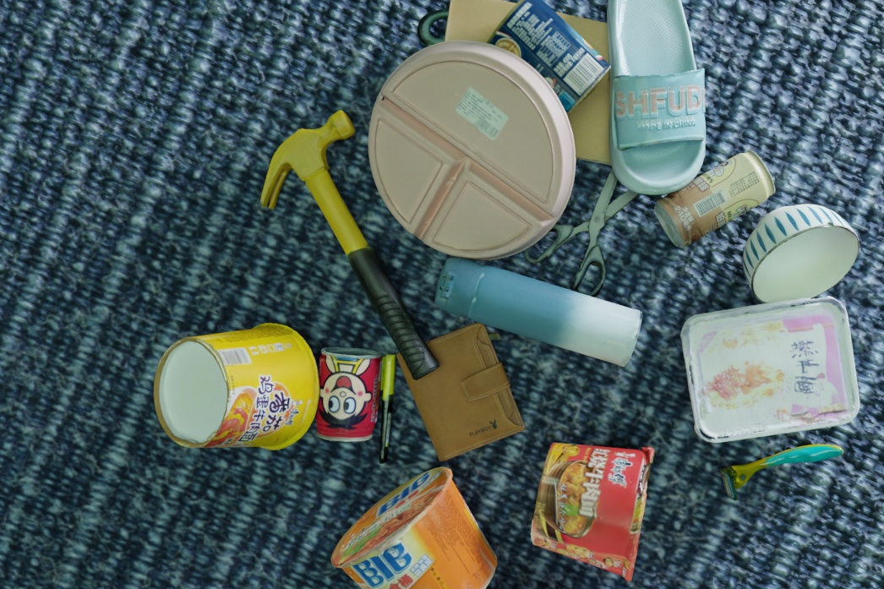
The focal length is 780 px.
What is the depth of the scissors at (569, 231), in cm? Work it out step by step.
Edge pixels: (613, 172), (534, 263)
Physical span parallel to the image plane ~ 13.1 cm
Span in pixels = sqrt((613 - 534)**2 + (263 - 172)**2) = 121 px
Depth = focal length * physical span / span in pixels = 780 * 13.1 / 121 = 84.4 cm
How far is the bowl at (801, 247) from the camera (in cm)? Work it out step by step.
Edge pixels: (743, 253), (858, 253)
Physical span parallel to the image plane ~ 12.0 cm
Span in pixels = 858 - 743 = 115 px
Depth = focal length * physical span / span in pixels = 780 * 12.0 / 115 = 81.4 cm
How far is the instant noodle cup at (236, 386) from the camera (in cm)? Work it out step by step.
Edge pixels: (153, 386), (319, 386)
Physical span parallel to the image plane ~ 17.0 cm
Span in pixels = 319 - 153 = 166 px
Depth = focal length * physical span / span in pixels = 780 * 17.0 / 166 = 79.9 cm
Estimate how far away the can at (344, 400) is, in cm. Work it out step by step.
Edge pixels: (350, 348), (345, 441)
Physical span parallel to the image plane ~ 10.2 cm
Span in pixels = sqrt((350 - 345)**2 + (441 - 348)**2) = 93 px
Depth = focal length * physical span / span in pixels = 780 * 10.2 / 93 = 85.5 cm
